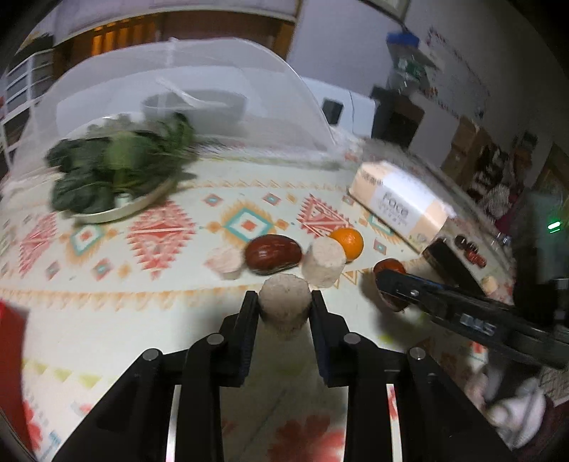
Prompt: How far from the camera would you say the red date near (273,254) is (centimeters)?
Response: 17.1 centimeters

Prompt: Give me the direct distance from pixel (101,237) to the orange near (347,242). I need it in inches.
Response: 9.6 inches

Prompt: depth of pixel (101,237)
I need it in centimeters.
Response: 16.4 centimeters

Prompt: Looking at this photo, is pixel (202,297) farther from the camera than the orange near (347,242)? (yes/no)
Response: no

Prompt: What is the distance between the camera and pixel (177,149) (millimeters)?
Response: 224 millimeters

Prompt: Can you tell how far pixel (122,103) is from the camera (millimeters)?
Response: 279 millimeters

